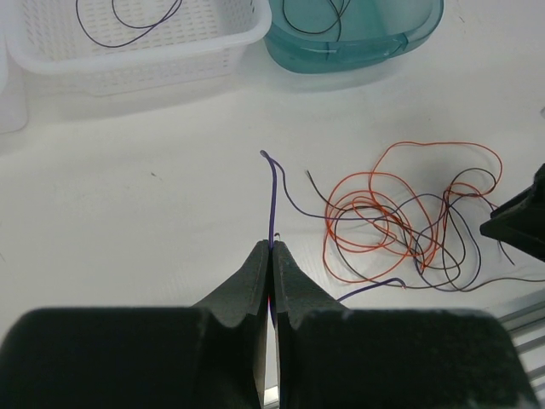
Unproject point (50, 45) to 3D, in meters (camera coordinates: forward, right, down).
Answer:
(0.373, -0.253, -0.185)

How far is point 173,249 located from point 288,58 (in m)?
0.269

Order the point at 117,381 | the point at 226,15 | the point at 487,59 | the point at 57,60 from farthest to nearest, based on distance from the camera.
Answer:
the point at 487,59, the point at 226,15, the point at 57,60, the point at 117,381

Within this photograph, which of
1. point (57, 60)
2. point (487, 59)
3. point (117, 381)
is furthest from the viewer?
point (487, 59)

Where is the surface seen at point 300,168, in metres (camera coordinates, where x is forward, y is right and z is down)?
(0.428, 0.033, -0.053)

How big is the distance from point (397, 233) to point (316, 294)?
0.363 metres

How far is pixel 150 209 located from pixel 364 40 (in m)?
0.321

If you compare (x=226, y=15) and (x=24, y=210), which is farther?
(x=226, y=15)

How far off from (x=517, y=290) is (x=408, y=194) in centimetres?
18.2

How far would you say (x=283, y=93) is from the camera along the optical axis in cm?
45.4

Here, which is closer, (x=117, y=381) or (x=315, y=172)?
(x=117, y=381)

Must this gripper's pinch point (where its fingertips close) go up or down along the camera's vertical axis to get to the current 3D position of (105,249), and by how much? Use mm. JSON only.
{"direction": "down", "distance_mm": 28}

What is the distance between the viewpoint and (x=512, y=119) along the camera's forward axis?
0.484m

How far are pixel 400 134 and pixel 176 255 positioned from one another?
334 millimetres

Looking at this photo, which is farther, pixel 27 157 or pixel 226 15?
pixel 226 15

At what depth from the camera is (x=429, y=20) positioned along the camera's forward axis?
412 millimetres

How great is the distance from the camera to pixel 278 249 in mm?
132

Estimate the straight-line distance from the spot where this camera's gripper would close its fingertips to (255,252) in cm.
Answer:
2.3

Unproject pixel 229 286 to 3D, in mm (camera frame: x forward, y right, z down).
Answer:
(93, -13, 21)

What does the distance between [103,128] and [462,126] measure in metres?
0.486

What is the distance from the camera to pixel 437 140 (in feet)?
1.515

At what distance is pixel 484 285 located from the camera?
41.6cm

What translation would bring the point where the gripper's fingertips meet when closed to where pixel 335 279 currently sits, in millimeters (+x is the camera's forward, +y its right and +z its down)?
(247, 73, 66)

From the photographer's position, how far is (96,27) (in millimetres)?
441

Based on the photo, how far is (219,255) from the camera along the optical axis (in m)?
0.389

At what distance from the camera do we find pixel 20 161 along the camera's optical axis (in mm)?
392

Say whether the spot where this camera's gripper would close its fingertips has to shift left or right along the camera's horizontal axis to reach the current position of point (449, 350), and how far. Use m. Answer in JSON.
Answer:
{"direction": "right", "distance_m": 0.018}
